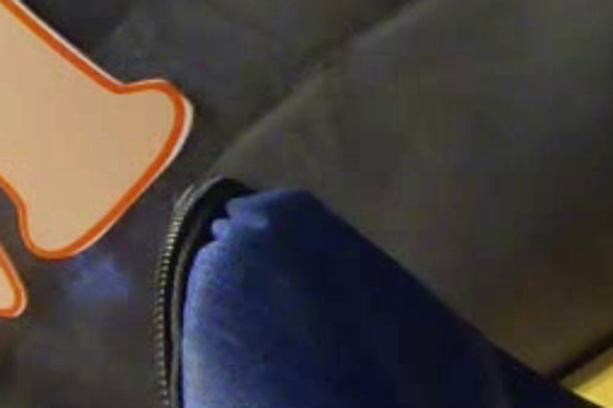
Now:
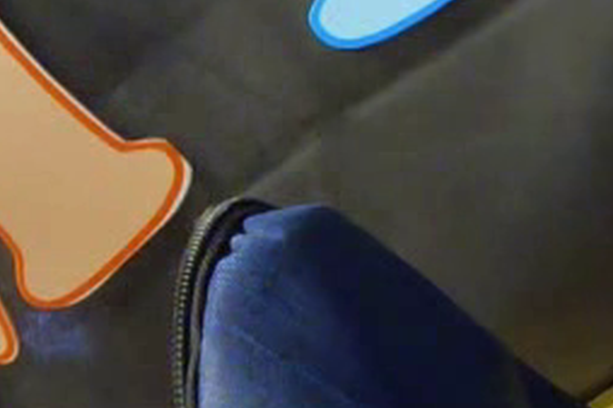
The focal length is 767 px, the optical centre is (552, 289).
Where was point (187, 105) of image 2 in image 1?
[185, 42]
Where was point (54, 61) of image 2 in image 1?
[49, 9]
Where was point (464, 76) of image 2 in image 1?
[477, 2]
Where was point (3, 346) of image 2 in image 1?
[11, 299]
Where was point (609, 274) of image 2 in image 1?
out of view
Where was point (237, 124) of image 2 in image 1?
[239, 59]
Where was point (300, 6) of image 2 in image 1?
out of view
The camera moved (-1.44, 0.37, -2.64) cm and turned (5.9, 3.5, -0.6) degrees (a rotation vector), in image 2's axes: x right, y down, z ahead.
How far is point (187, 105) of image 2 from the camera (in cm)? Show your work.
In image 1: (185, 42)
Lens distortion: too large to triangulate
Depth ≈ 44.9 cm
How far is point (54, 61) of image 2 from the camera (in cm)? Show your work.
In image 1: (49, 9)
Lens distortion: too large to triangulate
Depth ≈ 40.8 cm
